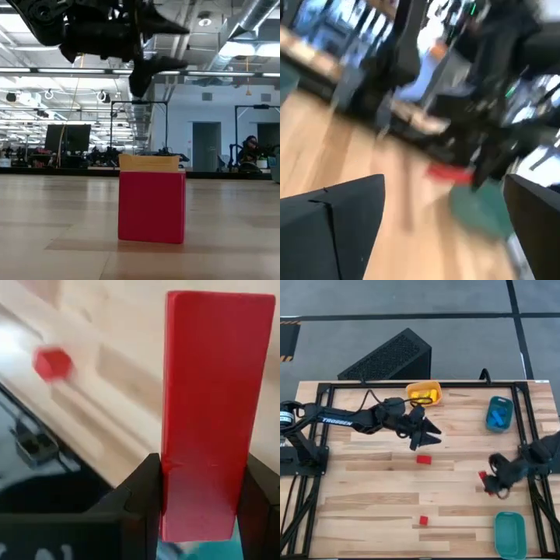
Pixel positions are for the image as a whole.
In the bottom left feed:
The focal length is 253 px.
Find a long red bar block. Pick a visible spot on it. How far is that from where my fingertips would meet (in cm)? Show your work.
Where the fingertips would meet: pixel (191, 465), depth: about 10.9 cm
Long red bar block: pixel (212, 404), depth: about 7.6 cm
Forward = object depth - fingertip depth = 7.6 - 10.9 = -3.3 cm
Right of the fingertips: about 0.3 cm
Down from the fingertips: about -2.4 cm
Total distance = sqrt(forward^2 + right^2 + down^2) = sqrt((-3.3)^2 + 0.3^2 + (-2.4)^2) = 4.1 cm
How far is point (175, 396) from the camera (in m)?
0.075
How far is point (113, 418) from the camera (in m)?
0.312
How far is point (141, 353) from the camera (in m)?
0.251
